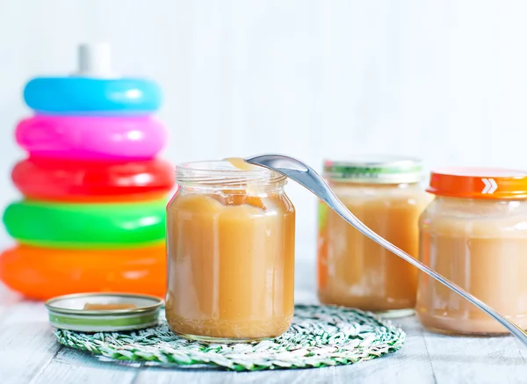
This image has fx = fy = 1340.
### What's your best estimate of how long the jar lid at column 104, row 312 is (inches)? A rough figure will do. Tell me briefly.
close to 2 inches

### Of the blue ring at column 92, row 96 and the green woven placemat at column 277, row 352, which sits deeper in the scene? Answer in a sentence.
The blue ring is more distant.

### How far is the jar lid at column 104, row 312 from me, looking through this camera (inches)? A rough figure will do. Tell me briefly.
Roughly 28 inches.

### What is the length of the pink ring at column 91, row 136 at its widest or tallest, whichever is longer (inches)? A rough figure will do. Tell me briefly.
Somewhere around 4 inches.

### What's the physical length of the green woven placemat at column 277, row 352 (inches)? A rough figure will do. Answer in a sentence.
I'd guess 7 inches.

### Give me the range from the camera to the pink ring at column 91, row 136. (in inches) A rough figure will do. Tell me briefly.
Maybe 31 inches.

